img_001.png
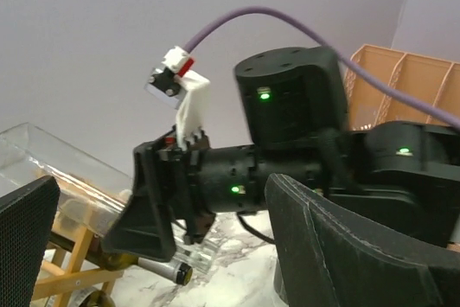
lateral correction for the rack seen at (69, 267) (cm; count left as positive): +13.0
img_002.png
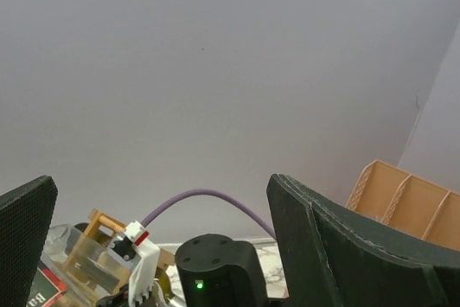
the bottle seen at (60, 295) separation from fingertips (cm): 40.5
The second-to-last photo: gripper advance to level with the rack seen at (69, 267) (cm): 9.4
